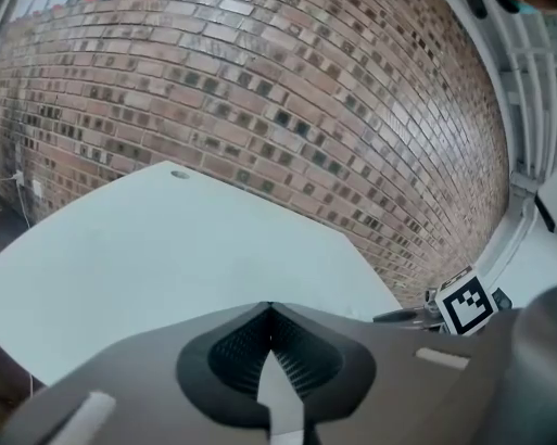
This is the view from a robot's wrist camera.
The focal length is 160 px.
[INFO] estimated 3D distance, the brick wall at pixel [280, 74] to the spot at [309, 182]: 40 centimeters
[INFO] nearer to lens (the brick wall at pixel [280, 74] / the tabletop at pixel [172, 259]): the tabletop
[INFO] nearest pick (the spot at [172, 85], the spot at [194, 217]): the spot at [194, 217]
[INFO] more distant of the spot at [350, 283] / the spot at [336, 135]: the spot at [336, 135]
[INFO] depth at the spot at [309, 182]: 62 centimeters
